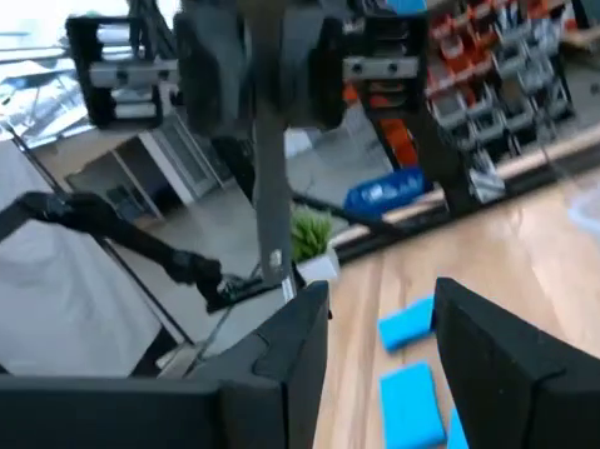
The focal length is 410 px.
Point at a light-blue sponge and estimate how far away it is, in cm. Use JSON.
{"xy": [410, 412], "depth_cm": 42.5}
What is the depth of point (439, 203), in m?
0.841
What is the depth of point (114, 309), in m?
2.529
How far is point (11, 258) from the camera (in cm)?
202.4
